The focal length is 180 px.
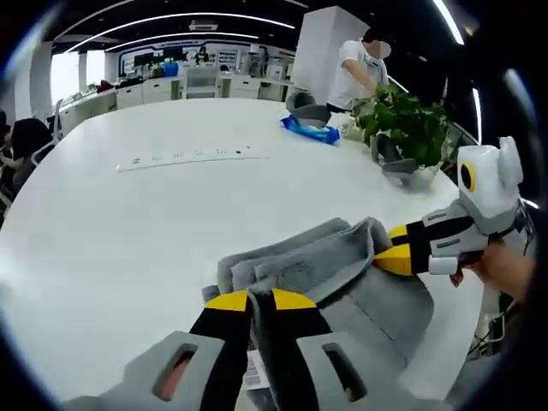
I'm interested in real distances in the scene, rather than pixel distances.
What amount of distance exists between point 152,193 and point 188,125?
0.286m

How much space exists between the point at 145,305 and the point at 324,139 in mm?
530

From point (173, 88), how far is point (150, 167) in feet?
7.783

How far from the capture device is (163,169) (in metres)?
0.264

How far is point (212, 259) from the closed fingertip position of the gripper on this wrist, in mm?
71

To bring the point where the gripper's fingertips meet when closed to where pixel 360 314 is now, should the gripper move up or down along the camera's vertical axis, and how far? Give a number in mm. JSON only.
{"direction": "down", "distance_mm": 43}

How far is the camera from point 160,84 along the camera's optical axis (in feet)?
5.281

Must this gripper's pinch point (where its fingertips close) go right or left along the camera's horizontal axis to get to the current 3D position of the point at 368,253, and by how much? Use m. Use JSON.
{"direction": "right", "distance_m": 0.107}

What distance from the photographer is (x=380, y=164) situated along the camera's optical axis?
1.529 feet

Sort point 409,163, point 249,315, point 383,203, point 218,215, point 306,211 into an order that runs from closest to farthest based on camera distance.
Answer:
point 249,315 < point 218,215 < point 306,211 < point 383,203 < point 409,163

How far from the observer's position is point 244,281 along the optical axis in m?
0.129

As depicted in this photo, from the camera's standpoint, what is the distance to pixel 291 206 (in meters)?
0.252

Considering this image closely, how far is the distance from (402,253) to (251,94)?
8.597ft

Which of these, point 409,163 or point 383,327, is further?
point 409,163

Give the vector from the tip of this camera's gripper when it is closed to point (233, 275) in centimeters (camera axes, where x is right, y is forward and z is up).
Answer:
(-2.4, 0.9, -0.1)

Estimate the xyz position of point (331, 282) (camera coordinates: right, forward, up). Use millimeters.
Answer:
(56, 141, -64)

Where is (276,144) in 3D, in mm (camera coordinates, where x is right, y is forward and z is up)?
(20, 400, 148)

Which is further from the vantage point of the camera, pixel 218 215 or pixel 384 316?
pixel 218 215

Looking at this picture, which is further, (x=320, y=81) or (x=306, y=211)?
(x=320, y=81)

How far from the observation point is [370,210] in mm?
285

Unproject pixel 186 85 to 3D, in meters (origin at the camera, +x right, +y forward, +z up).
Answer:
(-1.070, 1.812, 1.629)

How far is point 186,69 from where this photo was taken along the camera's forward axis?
1837 millimetres

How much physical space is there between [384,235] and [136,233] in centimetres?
27.9

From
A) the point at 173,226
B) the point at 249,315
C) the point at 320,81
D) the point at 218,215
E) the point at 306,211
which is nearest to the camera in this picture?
the point at 249,315

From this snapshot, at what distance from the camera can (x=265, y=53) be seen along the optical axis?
4.223 meters

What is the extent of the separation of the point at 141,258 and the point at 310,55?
365.4 centimetres

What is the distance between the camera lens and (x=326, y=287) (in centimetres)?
13.6
